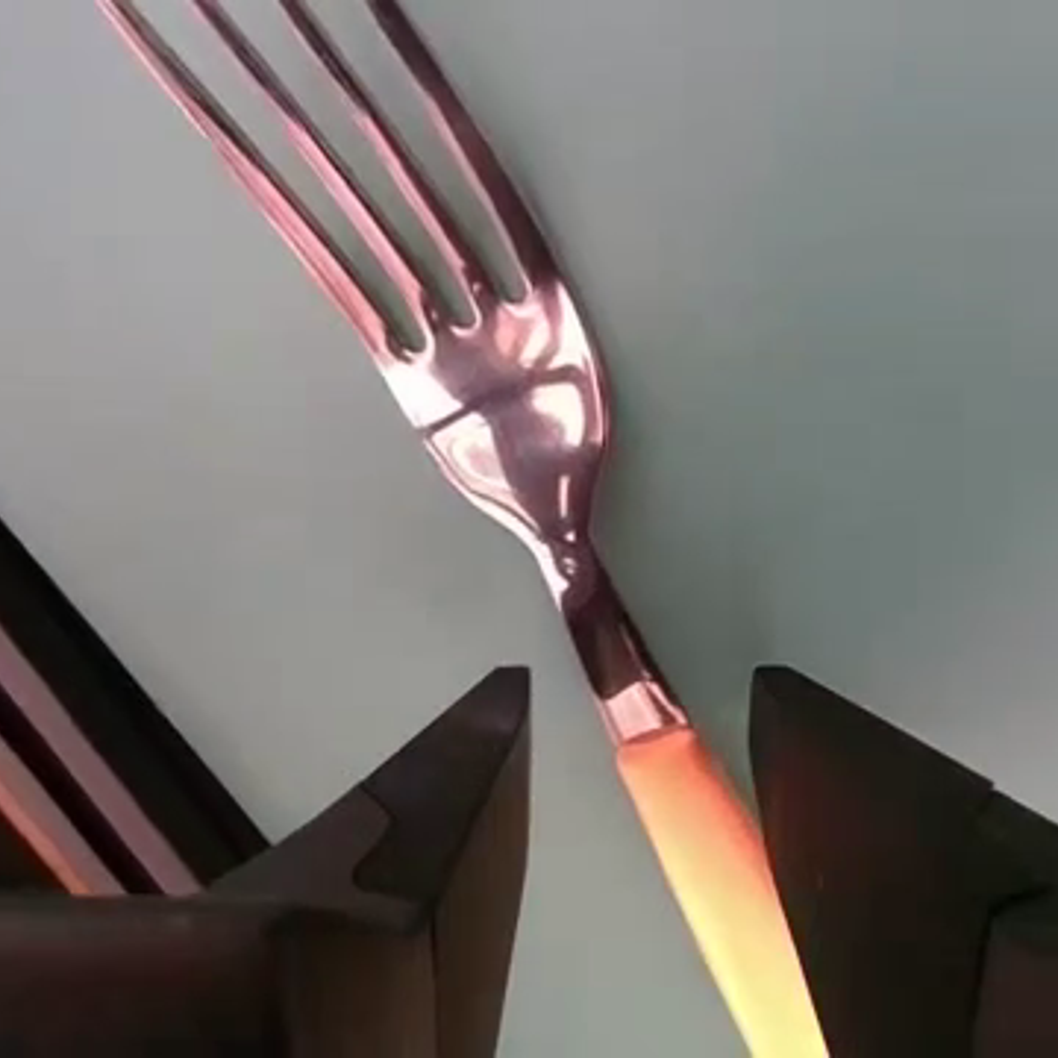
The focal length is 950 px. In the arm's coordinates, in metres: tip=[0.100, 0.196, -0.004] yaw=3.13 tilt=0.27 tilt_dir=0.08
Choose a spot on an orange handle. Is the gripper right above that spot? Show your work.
Orange handle: at (703, 856)
Going straight down, the gripper lands at: (646, 681)
Error right in the picture ~ 0.008 m
Error up in the picture ~ -0.023 m
Picture right, in the arm's axes = (cos(yaw), sin(yaw)) = (cos(3.13), sin(3.13)) = (-1.000, 0.012)
Picture up, in the arm's axes = (-sin(yaw), cos(yaw)) = (-0.012, -1.000)
Move = error right * picture right + error up * picture up = 0.008 * (-1.000, 0.012) + (-0.023) * (-0.012, -1.000) = (-0.008, 0.023) m
New position = tip + move = (0.100, 0.196) + (-0.008, 0.023) = (0.092, 0.219) m
Length of the move = sqrt((-0.008)**2 + 0.023**2) = 0.024 m
Lined up (within 0.02 m)? 0.024 >= 0.02, so no
